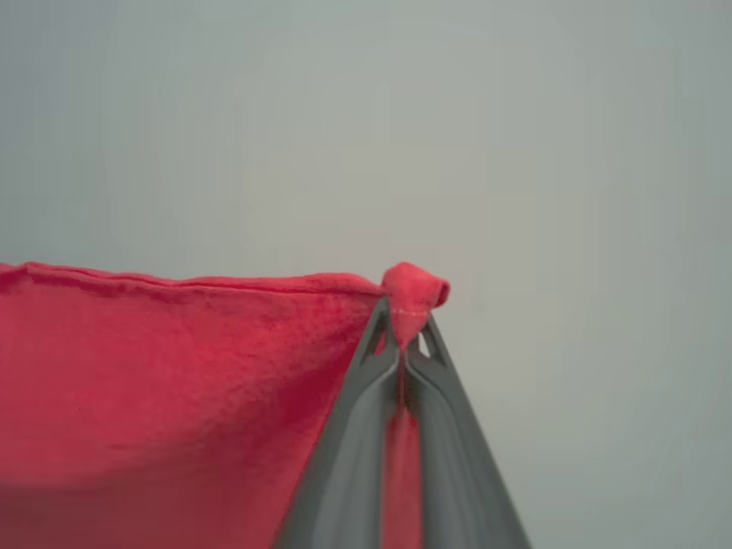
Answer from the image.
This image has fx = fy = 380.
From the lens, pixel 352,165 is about 43.7 centimetres away.
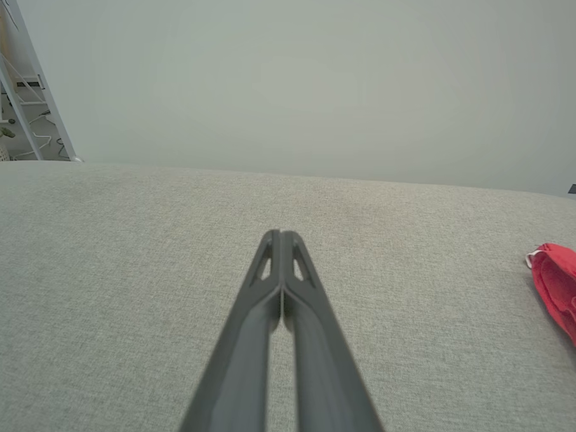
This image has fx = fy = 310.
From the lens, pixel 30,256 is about 30.3 centimetres away.
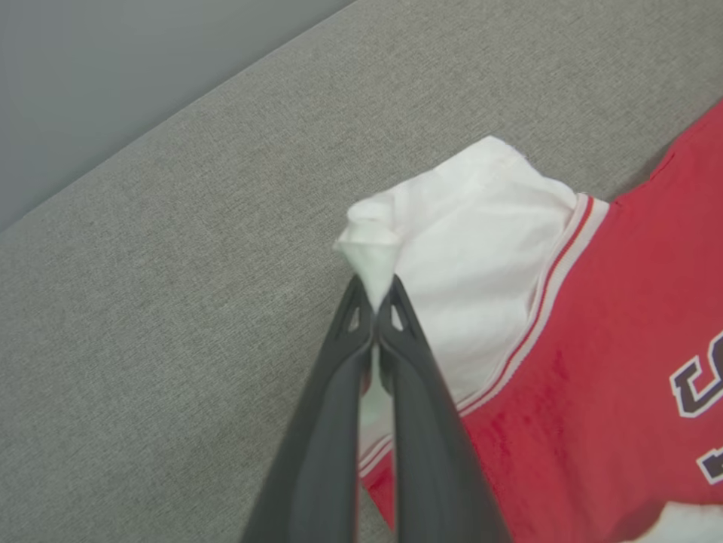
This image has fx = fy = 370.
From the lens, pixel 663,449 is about 16.9 centimetres away.
